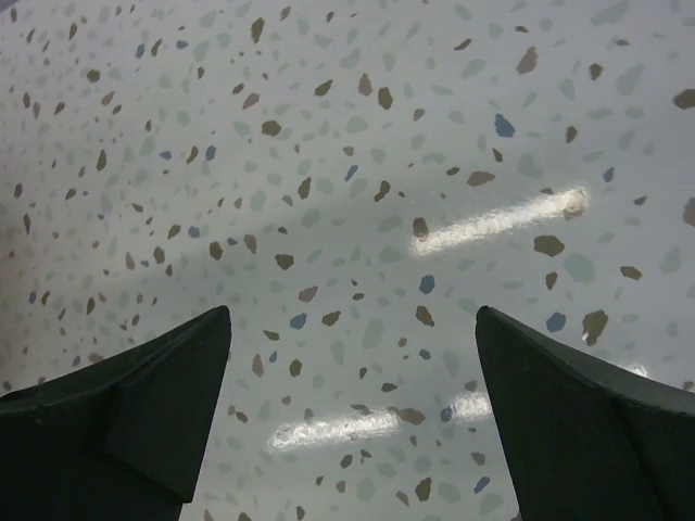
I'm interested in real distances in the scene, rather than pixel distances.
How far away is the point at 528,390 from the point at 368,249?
0.27m

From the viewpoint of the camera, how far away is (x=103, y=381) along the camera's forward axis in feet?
0.27

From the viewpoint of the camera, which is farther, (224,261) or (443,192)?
(224,261)

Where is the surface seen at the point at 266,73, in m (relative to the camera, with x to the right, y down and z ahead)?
(-0.086, -0.187, 0.409)

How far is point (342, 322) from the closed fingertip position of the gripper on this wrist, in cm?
22.5

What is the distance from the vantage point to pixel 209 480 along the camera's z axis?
0.41m

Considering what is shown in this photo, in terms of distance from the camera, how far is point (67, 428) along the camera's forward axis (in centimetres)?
6.6

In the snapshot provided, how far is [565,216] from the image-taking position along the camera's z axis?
317 mm

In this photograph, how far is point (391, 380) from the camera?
355 millimetres

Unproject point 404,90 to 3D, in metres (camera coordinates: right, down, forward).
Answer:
(0.041, -0.150, 0.362)

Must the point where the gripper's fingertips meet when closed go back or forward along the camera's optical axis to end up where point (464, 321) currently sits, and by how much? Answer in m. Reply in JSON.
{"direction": "forward", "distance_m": 0.188}

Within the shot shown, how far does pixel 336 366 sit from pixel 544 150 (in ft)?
0.80

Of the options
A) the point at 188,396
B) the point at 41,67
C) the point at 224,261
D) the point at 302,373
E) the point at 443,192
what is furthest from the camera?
the point at 41,67

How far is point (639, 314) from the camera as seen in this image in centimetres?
29.8

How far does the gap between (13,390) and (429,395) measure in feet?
1.64

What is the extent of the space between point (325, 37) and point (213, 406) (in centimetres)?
36.2

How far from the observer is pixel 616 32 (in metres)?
0.31

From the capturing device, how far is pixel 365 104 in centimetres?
37.4

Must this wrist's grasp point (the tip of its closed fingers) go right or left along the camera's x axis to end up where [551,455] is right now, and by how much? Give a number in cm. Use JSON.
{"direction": "right", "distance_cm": 4.5}

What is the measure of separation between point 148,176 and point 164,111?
7.1 centimetres

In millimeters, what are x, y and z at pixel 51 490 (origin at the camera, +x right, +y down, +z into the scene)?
(-47, 34, 65)

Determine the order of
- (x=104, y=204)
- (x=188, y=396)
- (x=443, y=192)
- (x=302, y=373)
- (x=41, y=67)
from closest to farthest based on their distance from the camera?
(x=188, y=396) < (x=443, y=192) < (x=302, y=373) < (x=104, y=204) < (x=41, y=67)

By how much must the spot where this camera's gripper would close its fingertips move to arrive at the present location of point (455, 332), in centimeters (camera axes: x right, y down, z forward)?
(8.0, 3.4, 19.0)

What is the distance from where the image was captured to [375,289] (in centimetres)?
36.3

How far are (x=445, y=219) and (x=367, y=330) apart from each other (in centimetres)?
11.3

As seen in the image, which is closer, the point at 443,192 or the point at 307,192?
the point at 443,192

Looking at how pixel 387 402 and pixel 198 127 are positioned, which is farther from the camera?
pixel 198 127
